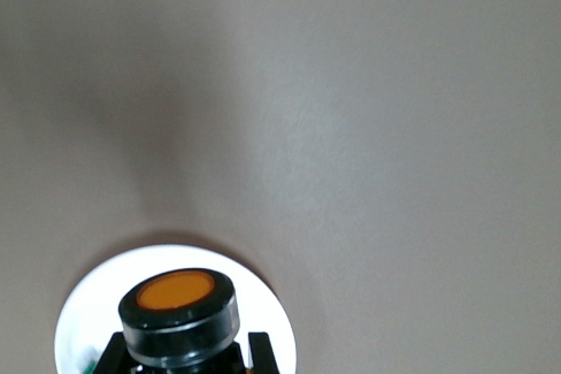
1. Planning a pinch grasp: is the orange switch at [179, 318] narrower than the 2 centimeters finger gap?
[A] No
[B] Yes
A
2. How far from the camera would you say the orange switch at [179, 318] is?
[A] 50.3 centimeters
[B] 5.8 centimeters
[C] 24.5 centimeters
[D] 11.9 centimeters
D
